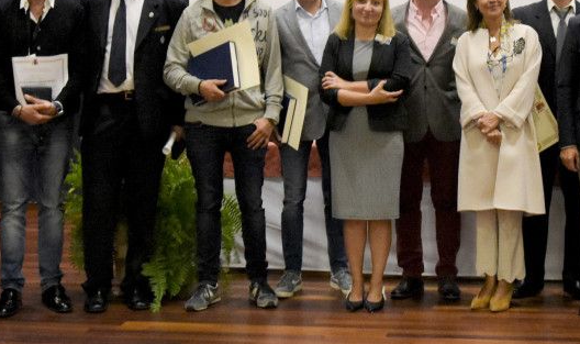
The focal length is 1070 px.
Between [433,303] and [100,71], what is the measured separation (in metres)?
1.65

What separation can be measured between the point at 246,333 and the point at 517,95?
4.49 feet

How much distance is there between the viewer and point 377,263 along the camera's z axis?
4.35 meters

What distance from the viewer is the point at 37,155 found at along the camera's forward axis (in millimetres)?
4431

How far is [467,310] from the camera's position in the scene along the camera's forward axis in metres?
4.32

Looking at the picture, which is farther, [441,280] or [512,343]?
[441,280]

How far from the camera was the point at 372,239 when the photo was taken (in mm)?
4346

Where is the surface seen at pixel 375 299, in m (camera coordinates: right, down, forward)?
(0.35, 0.51, 4.36)

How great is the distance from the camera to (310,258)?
527cm

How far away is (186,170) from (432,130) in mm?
1086

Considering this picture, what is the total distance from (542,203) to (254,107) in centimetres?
120

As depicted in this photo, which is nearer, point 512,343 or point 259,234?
point 512,343

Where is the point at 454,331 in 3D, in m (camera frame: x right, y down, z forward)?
(0.61, 0.59, 3.96)

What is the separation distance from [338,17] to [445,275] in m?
1.24

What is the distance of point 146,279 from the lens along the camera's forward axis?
456 cm

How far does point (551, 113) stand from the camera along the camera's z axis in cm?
436

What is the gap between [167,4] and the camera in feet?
14.5

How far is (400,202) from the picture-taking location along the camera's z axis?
4.53 metres

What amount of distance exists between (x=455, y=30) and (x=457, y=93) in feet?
0.90

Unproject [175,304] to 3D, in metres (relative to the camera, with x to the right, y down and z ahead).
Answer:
(-0.47, 0.55, 4.56)
